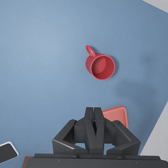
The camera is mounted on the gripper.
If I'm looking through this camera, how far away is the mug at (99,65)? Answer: 46.7 cm
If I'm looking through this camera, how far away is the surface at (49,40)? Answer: 42.4 cm
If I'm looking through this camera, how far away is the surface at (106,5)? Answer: 42.1 cm
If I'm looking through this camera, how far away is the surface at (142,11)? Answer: 44.2 cm
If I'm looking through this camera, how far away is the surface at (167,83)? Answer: 53.3 cm
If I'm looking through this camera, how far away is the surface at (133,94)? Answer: 52.3 cm
